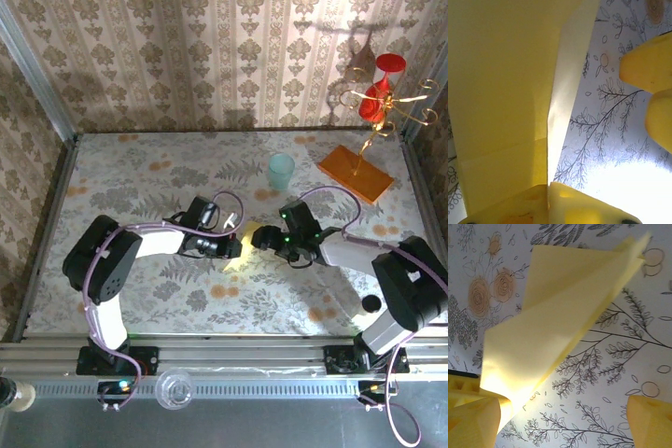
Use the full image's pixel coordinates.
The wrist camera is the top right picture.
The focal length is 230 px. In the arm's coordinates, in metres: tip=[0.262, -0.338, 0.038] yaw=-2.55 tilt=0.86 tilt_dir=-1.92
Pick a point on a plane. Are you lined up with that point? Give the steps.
Plane: pixel (501, 68)
Where the gripper would land, going straight down: (517, 183)
Gap right in the picture ≈ -0.010 m
Gap up in the picture ≈ 0.053 m
Picture right, in the arm's axes = (cos(yaw), sin(yaw)) = (cos(-2.55), sin(-2.55)) = (-0.830, -0.558)
Picture up, in the arm's axes = (-sin(yaw), cos(yaw)) = (0.558, -0.830)
Move = gap right * picture right + gap up * picture up = -0.010 * (-0.830, -0.558) + 0.053 * (0.558, -0.830) = (0.038, -0.038) m
Target = tip + move = (0.262, -0.338) + (0.038, -0.038) = (0.300, -0.376) m
Distance to move = sqrt(0.038^2 + (-0.038)^2) = 0.054 m
Lined up (within 0.02 m)? 0.054 >= 0.02, so no
